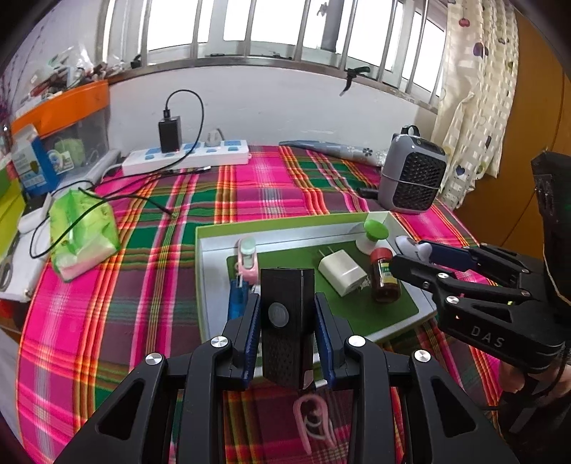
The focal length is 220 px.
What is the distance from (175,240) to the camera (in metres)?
0.229

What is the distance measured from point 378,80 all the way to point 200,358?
0.787 meters

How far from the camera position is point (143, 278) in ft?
0.628

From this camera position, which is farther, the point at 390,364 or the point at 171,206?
the point at 171,206

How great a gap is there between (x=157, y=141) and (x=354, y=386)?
662mm

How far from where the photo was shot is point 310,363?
10.1 centimetres

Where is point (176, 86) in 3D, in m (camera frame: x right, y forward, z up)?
(-0.277, 0.408, 0.401)

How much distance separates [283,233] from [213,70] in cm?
49.3

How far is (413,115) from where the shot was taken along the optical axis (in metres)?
0.601

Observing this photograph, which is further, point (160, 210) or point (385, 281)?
point (160, 210)

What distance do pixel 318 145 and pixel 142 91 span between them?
48.8 cm

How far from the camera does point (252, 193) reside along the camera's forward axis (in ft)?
1.014

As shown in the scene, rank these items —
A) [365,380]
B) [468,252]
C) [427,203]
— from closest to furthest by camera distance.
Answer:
[365,380]
[468,252]
[427,203]

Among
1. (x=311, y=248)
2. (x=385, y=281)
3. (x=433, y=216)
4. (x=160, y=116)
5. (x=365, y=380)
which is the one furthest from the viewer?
(x=160, y=116)

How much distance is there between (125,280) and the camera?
0.185m

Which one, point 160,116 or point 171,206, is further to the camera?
point 160,116

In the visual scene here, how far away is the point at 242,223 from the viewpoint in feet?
0.704

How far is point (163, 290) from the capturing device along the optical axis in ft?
0.613

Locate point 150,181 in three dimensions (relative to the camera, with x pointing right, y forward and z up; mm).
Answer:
(-231, 319, 106)

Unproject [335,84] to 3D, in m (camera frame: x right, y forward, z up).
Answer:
(0.146, 0.499, 0.456)

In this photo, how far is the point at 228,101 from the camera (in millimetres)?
480

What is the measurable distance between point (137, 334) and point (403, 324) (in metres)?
0.252

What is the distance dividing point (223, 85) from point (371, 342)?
61.0 centimetres
